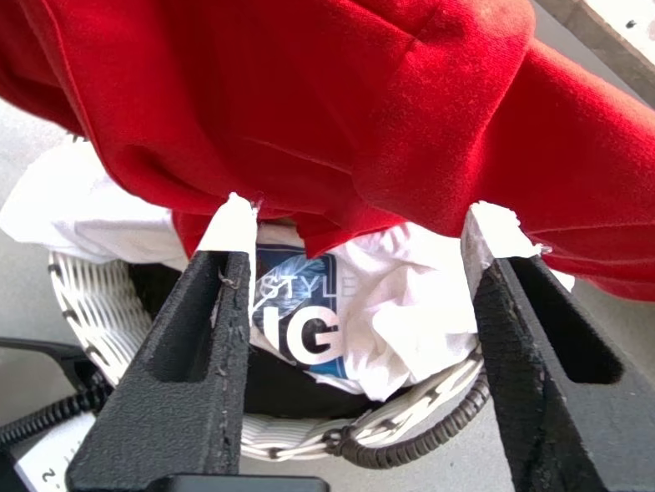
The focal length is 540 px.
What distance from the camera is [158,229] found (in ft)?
1.409

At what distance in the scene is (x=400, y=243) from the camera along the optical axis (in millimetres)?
408

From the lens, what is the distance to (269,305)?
0.410 m

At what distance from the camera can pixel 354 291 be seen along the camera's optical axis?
1.389 feet

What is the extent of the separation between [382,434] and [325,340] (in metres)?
0.079

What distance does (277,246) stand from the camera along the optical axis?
1.369 feet

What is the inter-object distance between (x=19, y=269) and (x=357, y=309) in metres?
0.627

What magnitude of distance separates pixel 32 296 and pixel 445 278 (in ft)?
2.187

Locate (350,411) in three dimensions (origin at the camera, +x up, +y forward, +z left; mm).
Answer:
(-127, 421, -17)

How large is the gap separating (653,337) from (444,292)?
1.916 ft

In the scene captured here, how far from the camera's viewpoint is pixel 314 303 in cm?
42.2

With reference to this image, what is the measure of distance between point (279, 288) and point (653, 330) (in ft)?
2.138

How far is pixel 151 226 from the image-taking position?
0.431 m

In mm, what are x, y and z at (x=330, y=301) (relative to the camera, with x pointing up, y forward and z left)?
(-43, 426, -2)

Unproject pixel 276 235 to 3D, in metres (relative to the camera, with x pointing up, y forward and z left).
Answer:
(0.009, 0.417, 0.039)

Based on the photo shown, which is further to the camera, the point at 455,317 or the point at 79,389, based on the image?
the point at 79,389

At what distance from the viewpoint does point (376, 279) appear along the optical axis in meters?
0.412

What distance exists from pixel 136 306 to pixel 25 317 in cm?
38.7

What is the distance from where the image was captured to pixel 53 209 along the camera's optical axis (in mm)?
446
